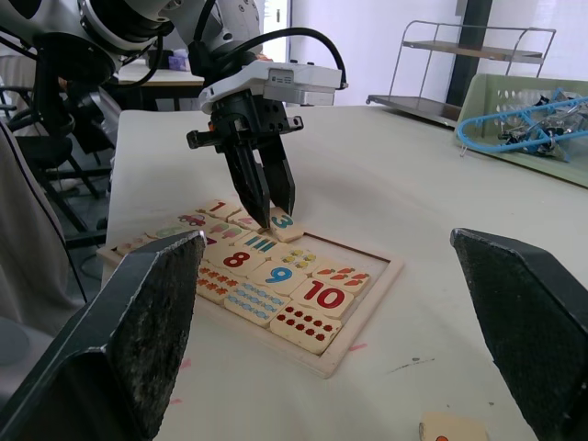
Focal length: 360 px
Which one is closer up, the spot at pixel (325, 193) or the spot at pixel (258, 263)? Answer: the spot at pixel (258, 263)
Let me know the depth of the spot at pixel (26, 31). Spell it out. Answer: thirty-one centimetres
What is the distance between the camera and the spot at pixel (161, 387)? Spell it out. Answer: seven centimetres
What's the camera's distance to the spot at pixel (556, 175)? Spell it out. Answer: forty-five centimetres
